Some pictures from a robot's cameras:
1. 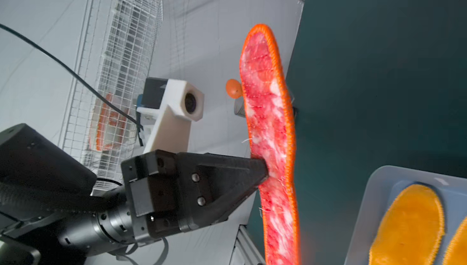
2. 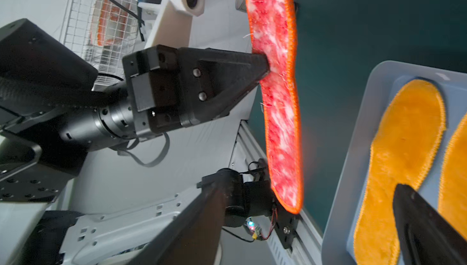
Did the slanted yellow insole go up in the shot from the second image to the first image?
no
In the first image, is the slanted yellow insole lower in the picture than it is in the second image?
yes
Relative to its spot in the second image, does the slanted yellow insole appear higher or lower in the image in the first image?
lower
